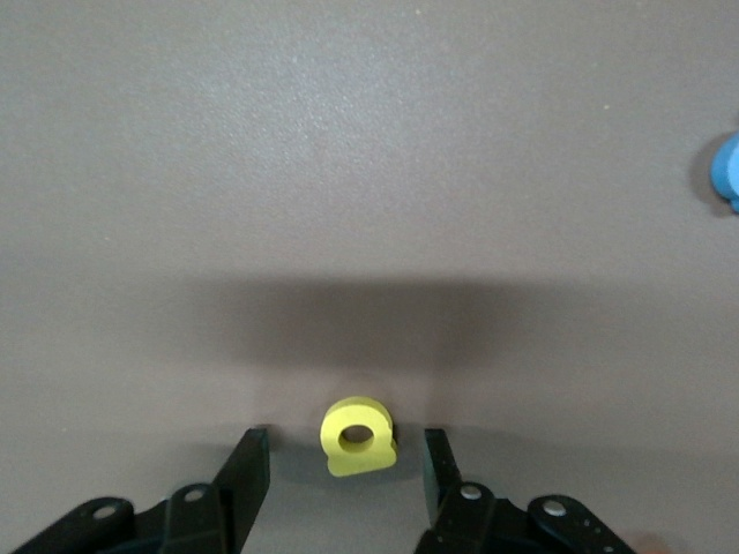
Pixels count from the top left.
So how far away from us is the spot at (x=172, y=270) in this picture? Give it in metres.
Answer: around 0.150 metres
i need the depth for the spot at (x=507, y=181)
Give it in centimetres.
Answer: around 14.6 centimetres
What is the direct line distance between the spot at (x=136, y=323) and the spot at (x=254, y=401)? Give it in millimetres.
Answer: around 48 millimetres
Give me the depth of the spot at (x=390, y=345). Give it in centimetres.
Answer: around 15.4 centimetres
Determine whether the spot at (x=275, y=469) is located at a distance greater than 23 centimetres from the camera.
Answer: nope
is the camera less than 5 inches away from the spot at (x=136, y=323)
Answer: nope
